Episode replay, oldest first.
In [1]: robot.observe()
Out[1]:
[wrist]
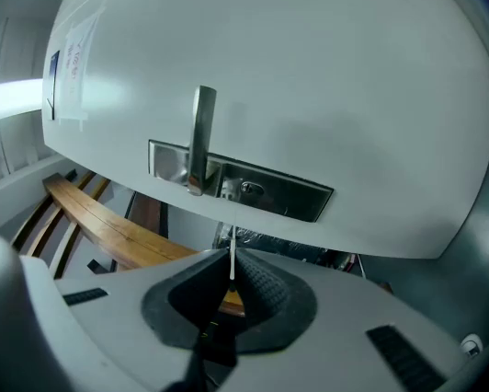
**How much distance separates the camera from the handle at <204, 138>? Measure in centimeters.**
14.6 cm

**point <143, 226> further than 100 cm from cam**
no

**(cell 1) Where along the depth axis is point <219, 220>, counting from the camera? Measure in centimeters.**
28.1 cm

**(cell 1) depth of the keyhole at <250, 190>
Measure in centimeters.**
23.2 cm

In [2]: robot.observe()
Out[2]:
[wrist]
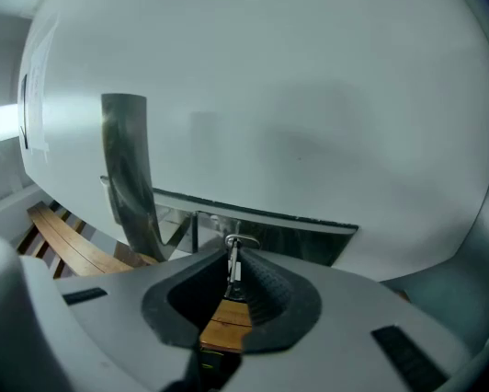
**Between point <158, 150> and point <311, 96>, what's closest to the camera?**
point <311, 96>

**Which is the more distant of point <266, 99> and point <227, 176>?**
point <227, 176>

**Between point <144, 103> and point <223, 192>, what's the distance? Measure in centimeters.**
10.1 cm

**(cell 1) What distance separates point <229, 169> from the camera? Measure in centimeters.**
21.8 cm

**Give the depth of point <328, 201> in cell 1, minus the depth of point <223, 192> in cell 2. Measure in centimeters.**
10.4 cm

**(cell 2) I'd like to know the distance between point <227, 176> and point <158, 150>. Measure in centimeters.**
7.3 cm

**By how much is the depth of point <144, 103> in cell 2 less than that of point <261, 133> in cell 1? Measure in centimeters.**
11.9 cm

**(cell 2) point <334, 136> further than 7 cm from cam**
yes

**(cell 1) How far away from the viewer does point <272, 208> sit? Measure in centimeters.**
24.6 cm

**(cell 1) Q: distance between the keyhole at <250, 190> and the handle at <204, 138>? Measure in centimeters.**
11.7 cm

